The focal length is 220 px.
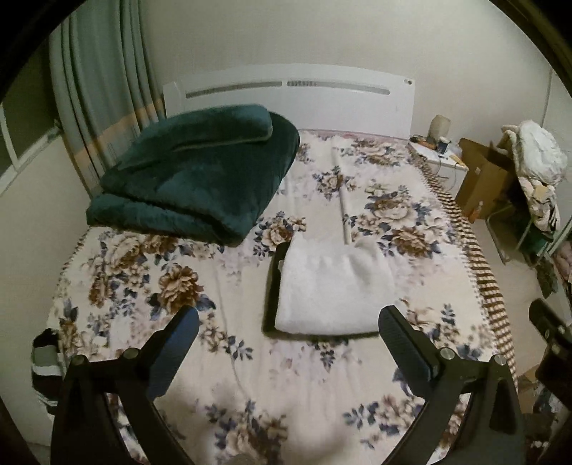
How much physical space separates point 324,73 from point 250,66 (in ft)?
1.589

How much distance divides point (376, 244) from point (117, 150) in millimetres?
1523

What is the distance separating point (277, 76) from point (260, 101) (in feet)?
0.714

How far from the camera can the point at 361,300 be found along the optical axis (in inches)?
17.23

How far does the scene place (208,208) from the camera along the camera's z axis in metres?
0.605

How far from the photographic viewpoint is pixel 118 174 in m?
0.717

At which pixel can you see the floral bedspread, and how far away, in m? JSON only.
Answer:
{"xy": [143, 272], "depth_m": 0.587}

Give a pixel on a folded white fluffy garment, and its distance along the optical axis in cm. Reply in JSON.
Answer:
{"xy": [329, 290], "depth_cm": 45.4}

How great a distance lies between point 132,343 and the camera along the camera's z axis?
435mm

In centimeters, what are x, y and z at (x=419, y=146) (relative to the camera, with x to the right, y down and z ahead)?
(96.0, -68.6, 126.0)

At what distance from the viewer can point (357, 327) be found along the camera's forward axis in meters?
0.426

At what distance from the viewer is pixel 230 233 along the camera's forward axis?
0.626 m

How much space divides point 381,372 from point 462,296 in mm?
358

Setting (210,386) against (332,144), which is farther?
(332,144)

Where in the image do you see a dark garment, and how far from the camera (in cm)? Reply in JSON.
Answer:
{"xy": [272, 286], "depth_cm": 57.3}

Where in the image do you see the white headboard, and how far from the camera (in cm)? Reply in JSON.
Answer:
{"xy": [297, 104], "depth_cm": 125.8}

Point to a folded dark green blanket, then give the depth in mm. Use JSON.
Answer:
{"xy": [193, 172], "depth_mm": 662}

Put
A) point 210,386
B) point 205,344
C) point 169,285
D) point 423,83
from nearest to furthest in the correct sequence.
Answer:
point 210,386 < point 205,344 < point 169,285 < point 423,83

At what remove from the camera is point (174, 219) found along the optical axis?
65.7 centimetres

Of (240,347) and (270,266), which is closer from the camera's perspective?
(240,347)

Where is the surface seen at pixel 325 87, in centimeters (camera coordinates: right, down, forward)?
(25.9, -101.2, 116.1)

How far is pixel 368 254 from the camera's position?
502 millimetres
